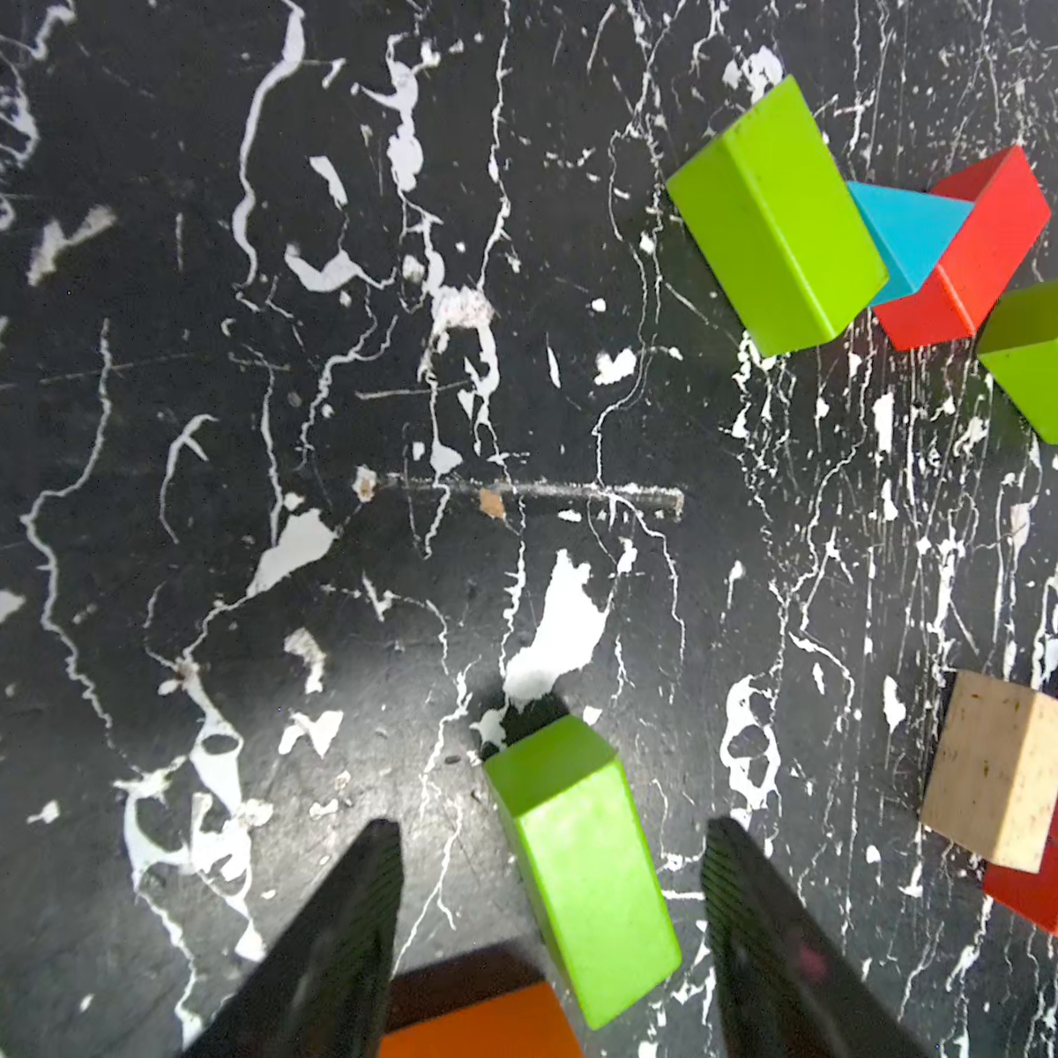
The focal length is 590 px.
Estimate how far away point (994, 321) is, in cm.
23.1
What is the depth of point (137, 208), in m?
0.126
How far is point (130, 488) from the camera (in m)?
0.128
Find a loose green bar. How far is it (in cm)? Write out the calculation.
Position in the image: (579, 860)
Endpoints: (530, 890), (648, 849)
Size in pixels = sqrt((648 - 530)^2 + (890 - 849)^2) = 125 px
Real size ≈ 3.0 cm
Depth = focal length * real size / size in pixels = 590 * 3.0 / 125 = 14.2 cm
